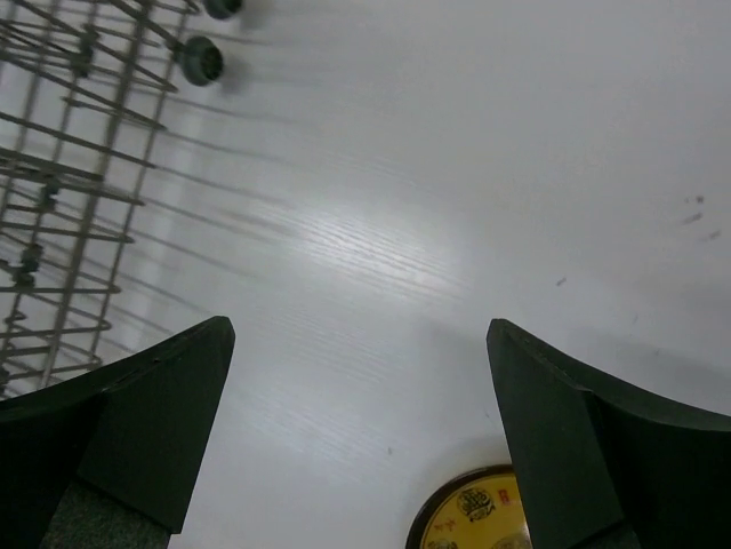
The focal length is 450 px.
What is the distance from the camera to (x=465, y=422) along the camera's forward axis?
292 mm

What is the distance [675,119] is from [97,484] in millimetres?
319

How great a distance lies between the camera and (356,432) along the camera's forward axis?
31.5 centimetres

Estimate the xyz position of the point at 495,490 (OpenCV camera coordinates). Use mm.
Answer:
(75, 137, 280)

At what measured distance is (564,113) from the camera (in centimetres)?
28.2

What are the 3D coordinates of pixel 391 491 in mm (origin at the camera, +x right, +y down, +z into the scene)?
(11, 151, 306)

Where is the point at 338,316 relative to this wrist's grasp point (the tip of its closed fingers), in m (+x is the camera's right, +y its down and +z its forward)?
(-0.021, 0.013, 0.174)

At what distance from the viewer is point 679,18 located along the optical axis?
0.867 ft

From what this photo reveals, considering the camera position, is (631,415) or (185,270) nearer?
(631,415)

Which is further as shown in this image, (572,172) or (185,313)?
(185,313)

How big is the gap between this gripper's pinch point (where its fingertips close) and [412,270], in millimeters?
162

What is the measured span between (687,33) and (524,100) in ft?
0.316

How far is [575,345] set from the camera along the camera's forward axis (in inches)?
10.79

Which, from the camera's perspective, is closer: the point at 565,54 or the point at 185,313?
the point at 565,54

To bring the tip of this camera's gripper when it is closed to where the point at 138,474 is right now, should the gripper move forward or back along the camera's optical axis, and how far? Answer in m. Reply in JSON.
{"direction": "back", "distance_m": 0.056}

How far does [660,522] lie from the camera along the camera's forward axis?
0.207 feet

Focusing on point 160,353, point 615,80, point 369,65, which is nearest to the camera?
point 160,353

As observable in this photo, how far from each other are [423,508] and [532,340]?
20.8 centimetres

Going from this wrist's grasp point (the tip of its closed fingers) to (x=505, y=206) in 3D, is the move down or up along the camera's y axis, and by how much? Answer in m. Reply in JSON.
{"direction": "up", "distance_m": 0.061}

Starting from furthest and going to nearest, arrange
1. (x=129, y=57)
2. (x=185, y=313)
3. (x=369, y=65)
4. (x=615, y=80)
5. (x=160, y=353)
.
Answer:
(x=129, y=57), (x=185, y=313), (x=369, y=65), (x=615, y=80), (x=160, y=353)

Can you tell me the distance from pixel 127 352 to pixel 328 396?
0.620 ft

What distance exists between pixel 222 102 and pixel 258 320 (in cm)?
17.9

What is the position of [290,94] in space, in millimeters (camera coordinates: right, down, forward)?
(-65, -135, 342)

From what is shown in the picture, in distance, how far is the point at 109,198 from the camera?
0.375 metres

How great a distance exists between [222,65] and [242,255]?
0.484ft

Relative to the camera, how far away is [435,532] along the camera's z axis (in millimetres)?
288

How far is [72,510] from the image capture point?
0.240 feet
